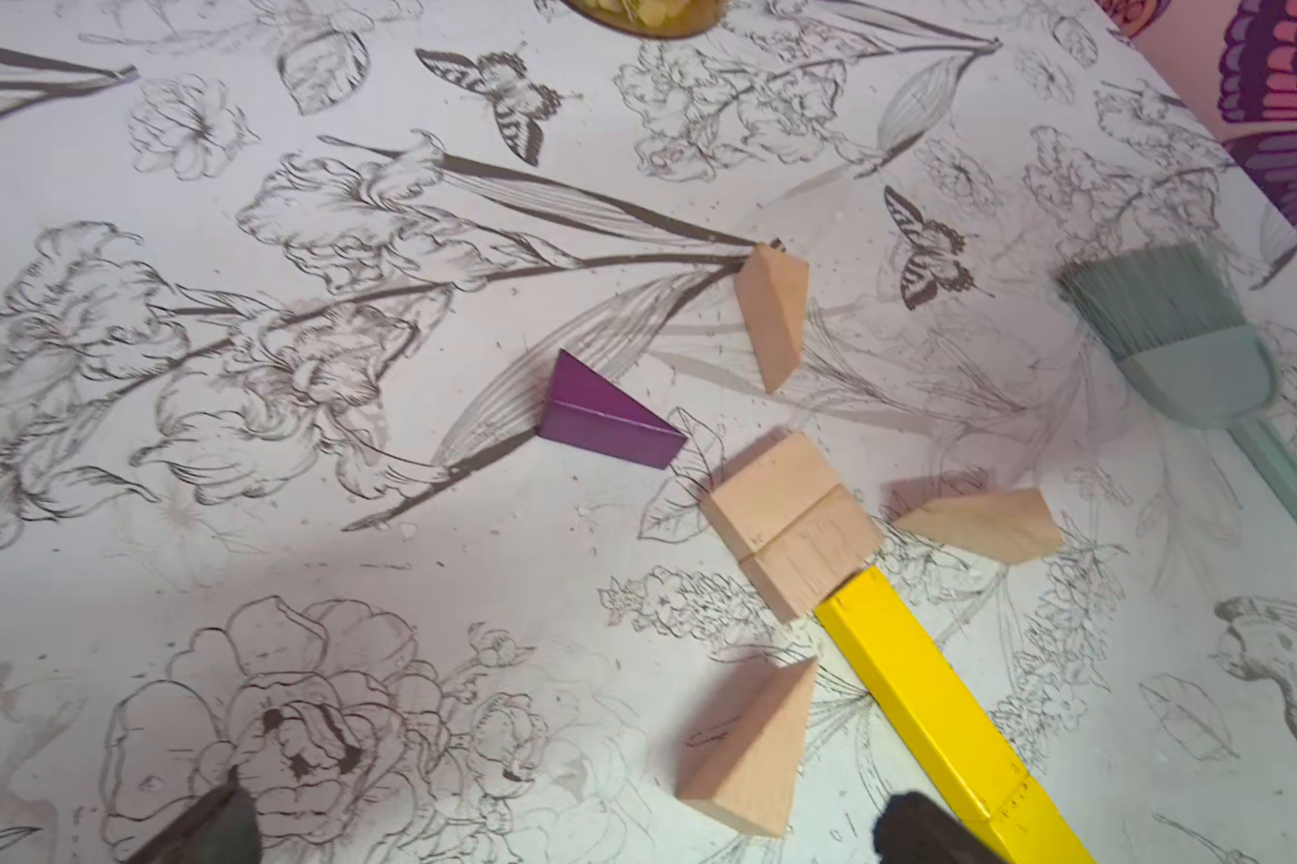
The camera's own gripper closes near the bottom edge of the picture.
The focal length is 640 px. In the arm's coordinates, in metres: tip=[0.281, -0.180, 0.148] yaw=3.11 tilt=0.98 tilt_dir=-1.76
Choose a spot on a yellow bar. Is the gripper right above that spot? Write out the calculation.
Yellow bar: pixel (928, 703)
Spot straight below the gripper: (480, 829)
Offset right in the image ≈ 0.172 m
Offset up in the image ≈ 0.040 m
Image right, in the arm's axes = (cos(yaw), sin(yaw)) = (cos(3.11), sin(3.11)) = (-1.000, 0.032)
Image up, in the arm's axes = (-sin(yaw), cos(yaw)) = (-0.032, -1.000)
Move = offset right × image right + offset up × image up = 0.172 × (-1.000, 0.032) + 0.040 × (-0.032, -1.000) = (-0.173, -0.034) m
Goal = tip + move = (0.281, -0.180) + (-0.173, -0.034) = (0.108, -0.214) m
Distance to move = √((-0.173)² + (-0.034)²) = 0.176 m
Lined up (within 0.02 m)? 0.176 ≥ 0.02, so no
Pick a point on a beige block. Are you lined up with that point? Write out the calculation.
Beige block: pixel (998, 524)
Spot straight below the gripper: (480, 829)
Offset right in the image ≈ 0.217 m
Offset up in the image ≈ 0.110 m
Image right, in the arm's axes = (cos(yaw), sin(yaw)) = (cos(3.11), sin(3.11)) = (-1.000, 0.032)
Image up, in the arm's axes = (-sin(yaw), cos(yaw)) = (-0.032, -1.000)
Move = offset right × image right + offset up × image up = 0.217 × (-1.000, 0.032) + 0.110 × (-0.032, -1.000) = (-0.221, -0.103) m
Goal = tip + move = (0.281, -0.180) + (-0.221, -0.103) = (0.060, -0.283) m
Distance to move = √((-0.221)² + (-0.103)²) = 0.244 m
Lined up (within 0.02 m)? 0.244 ≥ 0.02, so no
